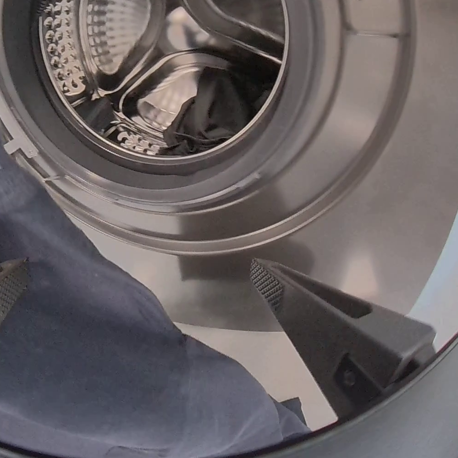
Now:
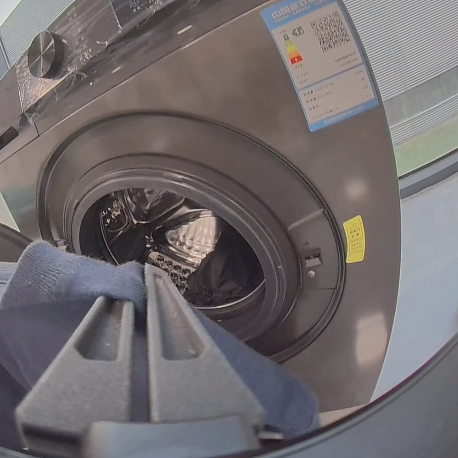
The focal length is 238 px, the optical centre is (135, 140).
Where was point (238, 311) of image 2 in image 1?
[238, 144]
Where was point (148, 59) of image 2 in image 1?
out of view
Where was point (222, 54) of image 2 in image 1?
out of view
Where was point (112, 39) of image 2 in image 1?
out of view
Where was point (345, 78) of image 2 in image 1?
out of view
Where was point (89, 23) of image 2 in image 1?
out of view
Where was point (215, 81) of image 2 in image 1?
out of view
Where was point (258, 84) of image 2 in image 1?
out of view
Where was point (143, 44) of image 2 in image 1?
out of view
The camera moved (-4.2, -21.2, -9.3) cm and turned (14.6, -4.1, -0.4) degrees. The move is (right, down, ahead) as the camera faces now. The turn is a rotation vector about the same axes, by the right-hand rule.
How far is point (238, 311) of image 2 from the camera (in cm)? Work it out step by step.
Match in image 1: (238, 144)
Lens distortion: too large to triangulate
Estimated depth ≈ 31.4 cm
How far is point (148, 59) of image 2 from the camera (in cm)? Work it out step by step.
Match in image 1: out of view, so can't triangulate
Estimated depth ≈ 22.7 cm
